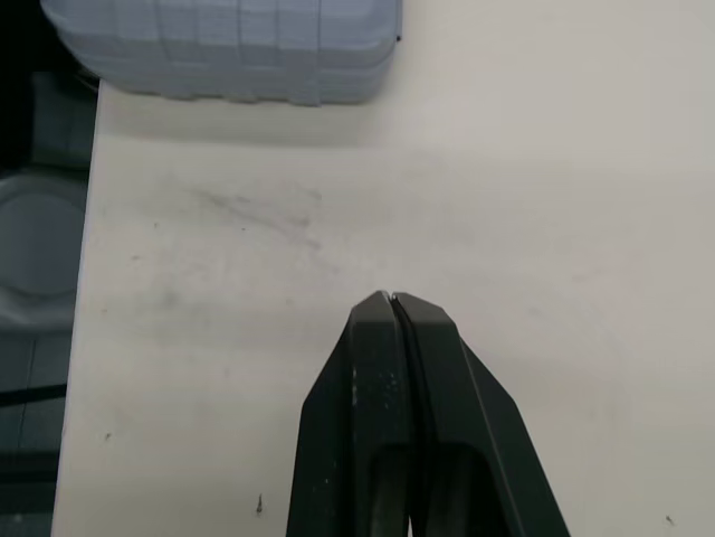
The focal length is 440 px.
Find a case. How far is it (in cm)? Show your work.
Pixel: (222, 44)
Edges: (72, 53), (392, 53)
Span in pixels = 392 - 72 = 320 px
Actual span: about 11.2 cm
Distance from the camera = focal length * actual span / span in pixels = 440 * 11.2 / 320 = 15.4 cm
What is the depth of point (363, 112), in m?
0.18
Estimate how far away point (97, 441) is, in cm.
16.0
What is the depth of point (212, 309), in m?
0.17
